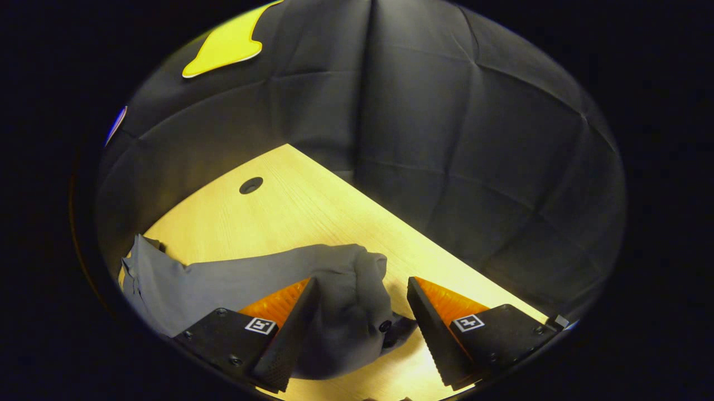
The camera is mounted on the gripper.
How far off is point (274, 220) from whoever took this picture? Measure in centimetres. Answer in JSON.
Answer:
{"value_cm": 22.9}
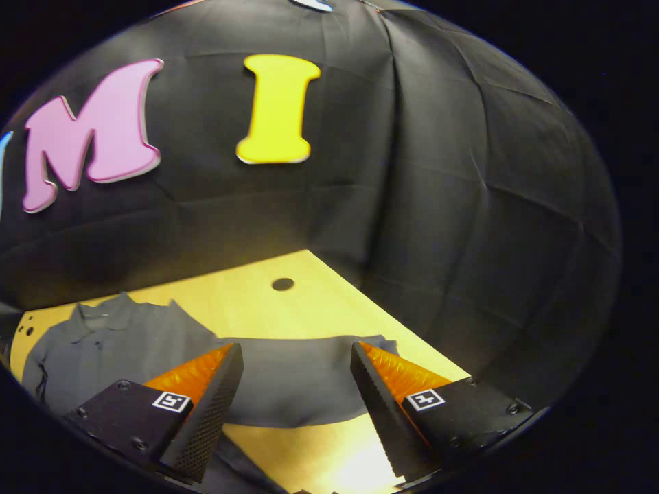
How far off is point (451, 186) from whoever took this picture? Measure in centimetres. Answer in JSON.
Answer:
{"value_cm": 50.3}
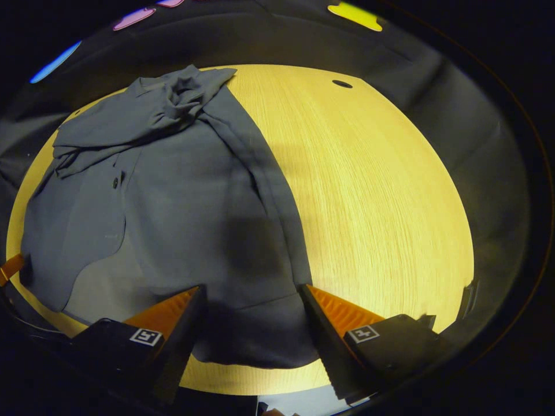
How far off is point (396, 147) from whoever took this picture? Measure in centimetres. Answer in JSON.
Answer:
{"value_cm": 25.2}
